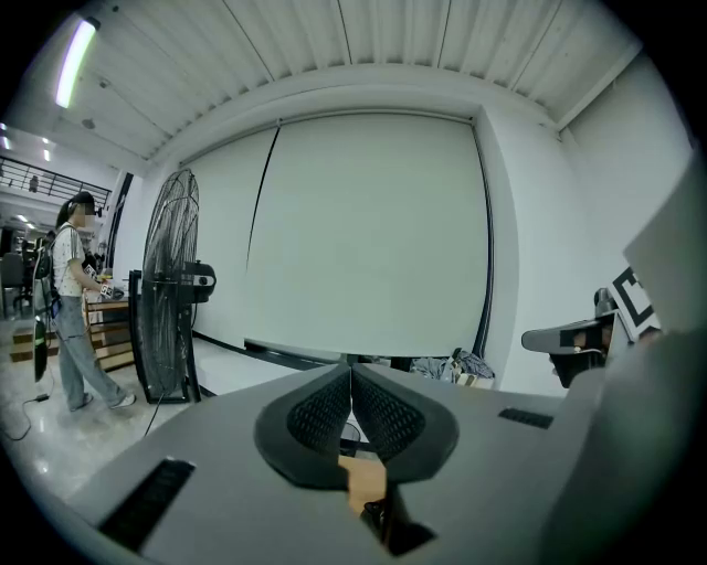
What's the depth to the spot at (394, 290) in inches?

38.7

In terms of depth, which comes first from the camera: the spot at (277, 356) or the spot at (443, 307)?

spot at (443, 307)

Is the separation between the spot at (302, 145) and the camera under 84 in? Reply YES or NO.

YES

